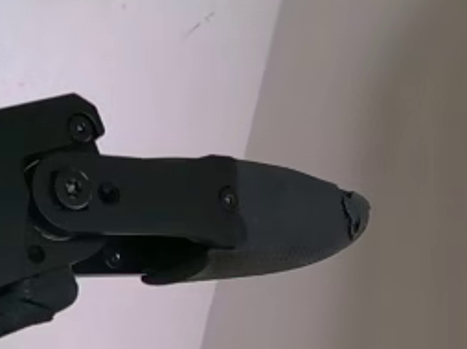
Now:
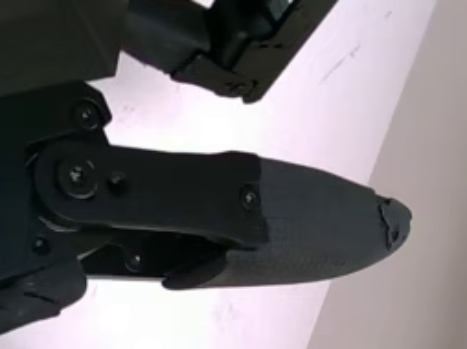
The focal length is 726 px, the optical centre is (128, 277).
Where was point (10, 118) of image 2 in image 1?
on the gripper
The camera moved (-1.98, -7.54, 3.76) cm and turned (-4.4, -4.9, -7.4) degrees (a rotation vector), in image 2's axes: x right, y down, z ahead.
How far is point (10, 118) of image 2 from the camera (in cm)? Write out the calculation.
Match in image 1: it moves with the camera, so can't triangulate
Depth by eye ~ 8.7 cm
